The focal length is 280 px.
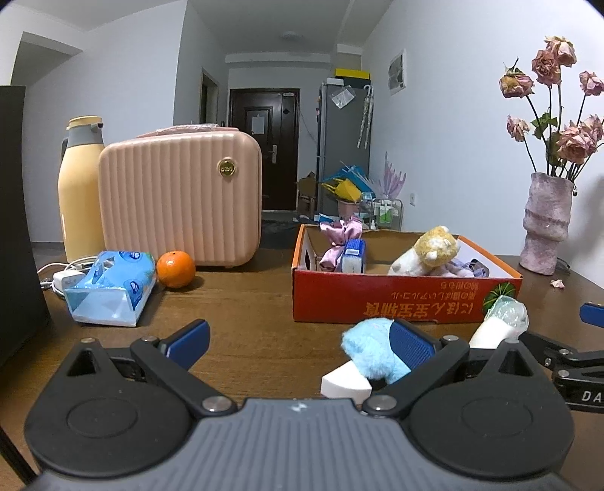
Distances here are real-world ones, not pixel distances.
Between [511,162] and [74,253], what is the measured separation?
1.40m

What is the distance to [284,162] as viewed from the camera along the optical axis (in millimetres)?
4605

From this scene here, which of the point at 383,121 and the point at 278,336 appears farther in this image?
the point at 383,121

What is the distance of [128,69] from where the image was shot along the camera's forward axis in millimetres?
2005

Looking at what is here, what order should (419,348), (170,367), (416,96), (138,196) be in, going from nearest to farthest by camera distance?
(170,367)
(419,348)
(138,196)
(416,96)

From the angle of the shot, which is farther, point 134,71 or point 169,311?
point 134,71

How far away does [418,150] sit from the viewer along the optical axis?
1713 mm

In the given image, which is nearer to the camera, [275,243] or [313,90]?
[275,243]

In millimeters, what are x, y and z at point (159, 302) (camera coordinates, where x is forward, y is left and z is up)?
(363, 200, -71)

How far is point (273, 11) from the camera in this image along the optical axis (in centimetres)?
233.5

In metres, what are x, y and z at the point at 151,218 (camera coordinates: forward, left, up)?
(0.434, 0.254, 0.058)

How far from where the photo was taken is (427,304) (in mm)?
324

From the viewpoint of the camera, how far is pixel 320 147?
2.86m

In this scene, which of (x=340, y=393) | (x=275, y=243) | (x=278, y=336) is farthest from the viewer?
(x=275, y=243)

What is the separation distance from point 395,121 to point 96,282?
236.5 cm

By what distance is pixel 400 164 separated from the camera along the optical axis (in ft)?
6.74

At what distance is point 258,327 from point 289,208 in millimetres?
4623

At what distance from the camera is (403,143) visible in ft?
6.39

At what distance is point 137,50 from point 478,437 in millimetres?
3286

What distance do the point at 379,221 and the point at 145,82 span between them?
2525 millimetres

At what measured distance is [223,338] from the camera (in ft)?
0.99

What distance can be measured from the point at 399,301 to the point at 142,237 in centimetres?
42.4

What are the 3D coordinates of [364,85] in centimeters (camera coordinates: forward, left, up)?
(267.3, -70.1, 184.2)
